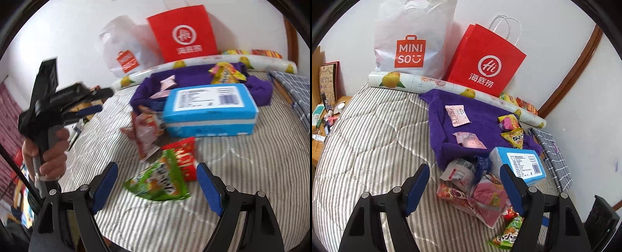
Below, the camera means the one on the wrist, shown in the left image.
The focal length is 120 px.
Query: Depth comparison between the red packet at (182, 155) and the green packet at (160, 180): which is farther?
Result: red packet
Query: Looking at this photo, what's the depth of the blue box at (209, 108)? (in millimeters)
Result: 162
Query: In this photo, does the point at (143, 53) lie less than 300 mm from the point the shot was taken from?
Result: No.
